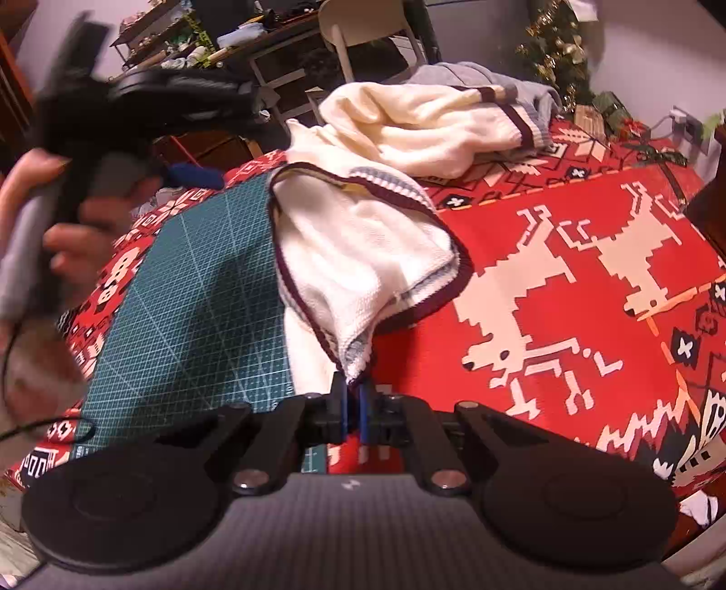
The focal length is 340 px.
**camera to the spot at column 593, row 243 distance pls
Use metres.**
It's 0.193 m away.

**Please compute the straight-line distance between the cream knit sweater near column 363, row 245 and the green cutting mat near column 194, row 295. Use metres.**
I'd say 0.215 m.

**How far does the camera sit from the red Christmas-pattern cloth near column 566, row 272? Use metres.**
The depth is 0.188 m.

**Distance of the green cutting mat near column 194, row 295 from the lens? Use metres.**
Maybe 0.317 m.

**Is the cream knit sweater near column 363, row 245 out past 0.1 m from the camera?**
yes

